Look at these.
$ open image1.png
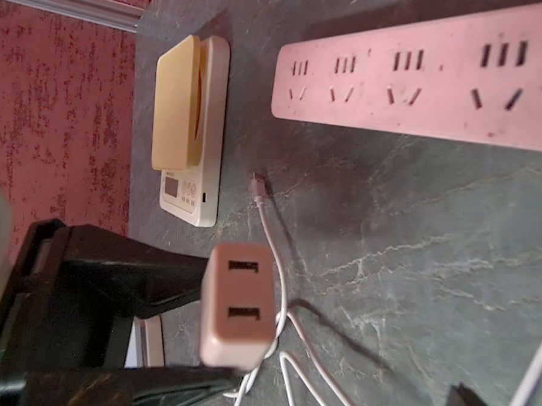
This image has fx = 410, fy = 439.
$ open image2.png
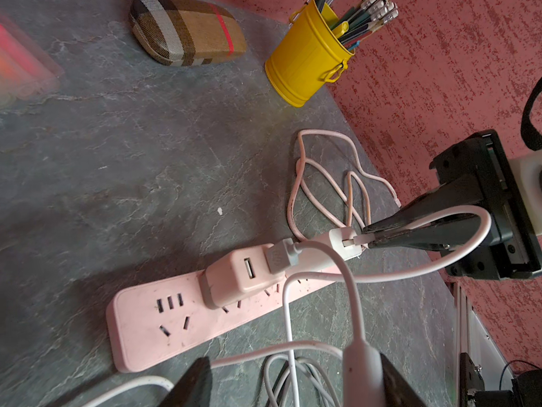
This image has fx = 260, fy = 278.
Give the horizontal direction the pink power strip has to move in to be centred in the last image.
Right
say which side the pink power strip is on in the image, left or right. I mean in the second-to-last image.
Right
